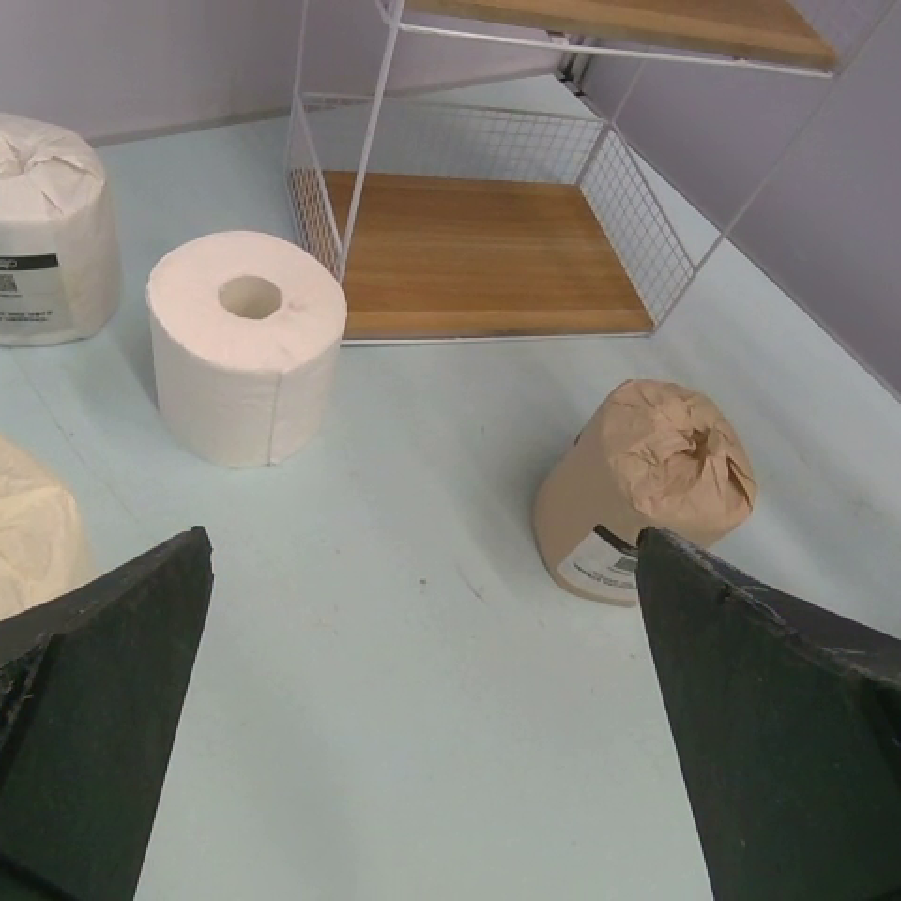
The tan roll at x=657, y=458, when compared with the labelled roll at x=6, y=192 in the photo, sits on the right.
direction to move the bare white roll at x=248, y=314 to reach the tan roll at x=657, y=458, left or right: right
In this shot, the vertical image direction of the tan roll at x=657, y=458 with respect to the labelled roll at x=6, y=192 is down.
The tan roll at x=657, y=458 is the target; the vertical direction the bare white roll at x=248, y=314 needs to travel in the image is down.
